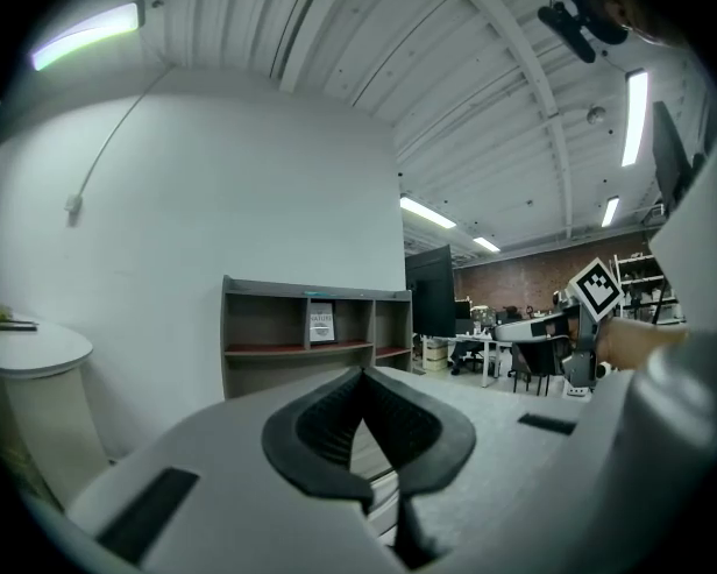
Operator: Depth of pixel (261, 351) from the viewer, in cm? Roughly is fine. Just the number.
Robot: 58
Operator: Is pixel (245, 257) set back farther from the camera than pixel (471, 310)? Reply YES or NO.
Robot: NO.
Operator: For my depth test, please say which of pixel (316, 178) and pixel (271, 366) is the farther object.
Robot: pixel (316, 178)
Operator: What's the depth of pixel (360, 321) in this frame, in cm? Roughly is fine. Just the number.
Robot: 91
Operator: I want to know how far pixel (353, 146) is from the camera. Report lengths in cm. Roughly is fine. Just the number.
Robot: 104
Operator: Can you measure pixel (353, 146) to pixel (271, 366), in cm? Roughly is fine. Just the number.
Robot: 143
